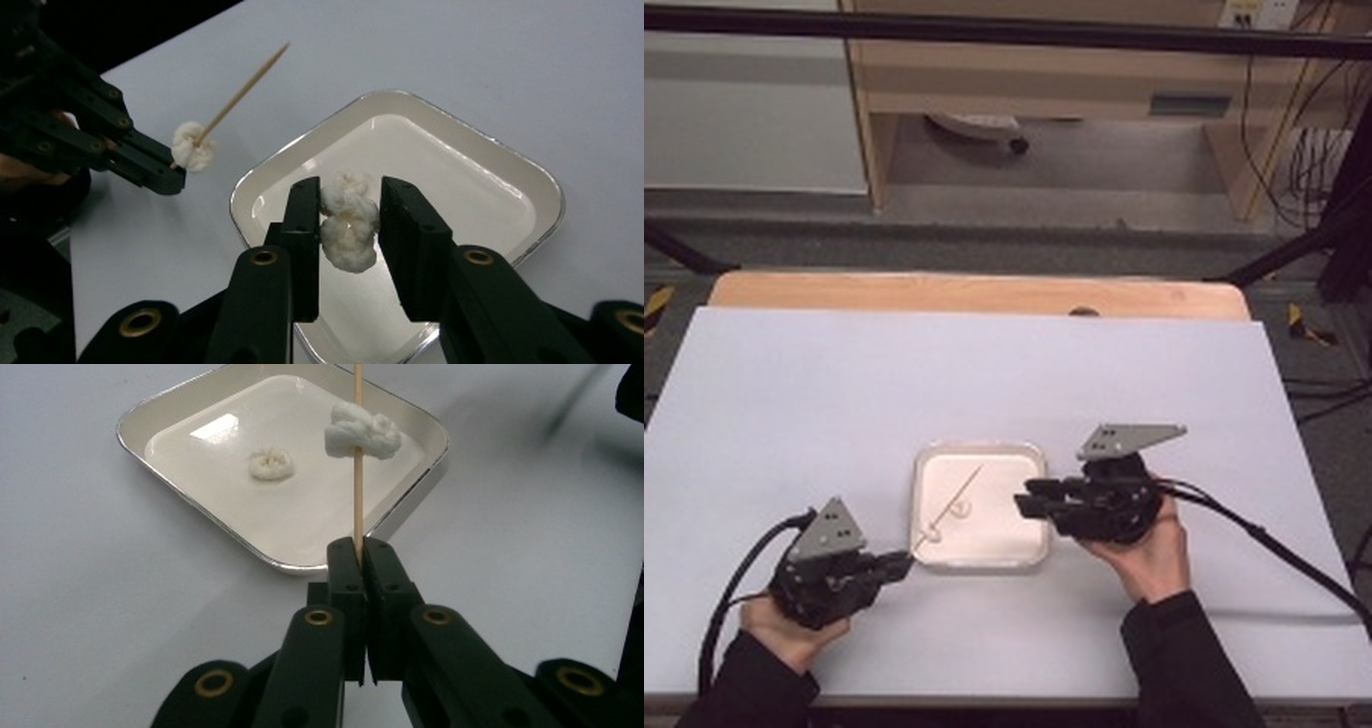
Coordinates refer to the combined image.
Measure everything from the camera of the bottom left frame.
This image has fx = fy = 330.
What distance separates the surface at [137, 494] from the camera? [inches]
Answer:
6.8 inches, roughly.
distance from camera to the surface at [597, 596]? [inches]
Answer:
Around 6.6 inches.
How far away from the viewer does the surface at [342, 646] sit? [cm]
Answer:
6.1 centimeters.
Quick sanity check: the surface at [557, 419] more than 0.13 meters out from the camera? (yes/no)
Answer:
Yes
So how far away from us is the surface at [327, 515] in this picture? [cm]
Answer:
Looks like 17.7 centimeters.
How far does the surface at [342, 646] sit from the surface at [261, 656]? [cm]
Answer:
~8.2 centimeters
